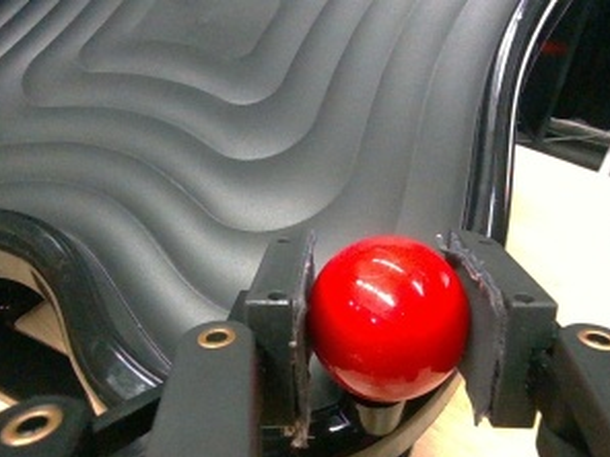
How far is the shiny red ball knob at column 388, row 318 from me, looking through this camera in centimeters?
8.0

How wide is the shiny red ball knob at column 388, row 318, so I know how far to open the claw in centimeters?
3.1

